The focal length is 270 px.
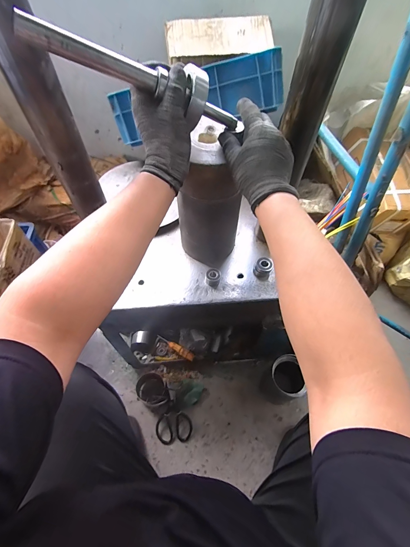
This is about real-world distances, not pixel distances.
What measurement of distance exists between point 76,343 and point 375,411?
11.55 inches

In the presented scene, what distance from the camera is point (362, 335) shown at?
233 millimetres

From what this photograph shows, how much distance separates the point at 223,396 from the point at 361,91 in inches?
46.22

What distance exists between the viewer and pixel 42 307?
26.4 cm

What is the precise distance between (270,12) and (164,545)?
1.203m

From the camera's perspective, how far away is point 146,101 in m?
0.375

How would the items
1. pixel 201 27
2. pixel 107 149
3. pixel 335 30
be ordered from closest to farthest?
1. pixel 335 30
2. pixel 201 27
3. pixel 107 149

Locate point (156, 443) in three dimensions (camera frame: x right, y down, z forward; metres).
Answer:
(-0.152, 0.535, 0.810)

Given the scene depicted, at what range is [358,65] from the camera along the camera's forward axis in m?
0.955

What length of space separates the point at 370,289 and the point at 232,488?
0.615 metres

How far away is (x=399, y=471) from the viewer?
0.569ft

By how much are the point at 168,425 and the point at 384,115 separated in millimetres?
950

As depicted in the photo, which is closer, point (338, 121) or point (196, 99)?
point (196, 99)

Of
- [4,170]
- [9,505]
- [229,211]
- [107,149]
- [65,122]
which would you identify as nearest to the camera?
[9,505]

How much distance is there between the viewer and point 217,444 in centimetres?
81.2

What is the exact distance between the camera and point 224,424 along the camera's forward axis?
844 millimetres

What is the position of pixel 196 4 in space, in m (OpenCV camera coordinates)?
(-0.024, -0.756, 0.815)

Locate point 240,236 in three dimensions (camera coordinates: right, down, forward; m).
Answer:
(0.092, -0.090, 0.691)

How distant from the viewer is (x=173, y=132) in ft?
1.200

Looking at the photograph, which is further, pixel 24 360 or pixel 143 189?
pixel 143 189

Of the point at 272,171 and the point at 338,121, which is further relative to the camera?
the point at 338,121

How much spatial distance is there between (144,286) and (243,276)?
0.225 metres

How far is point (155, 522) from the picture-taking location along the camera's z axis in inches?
11.77
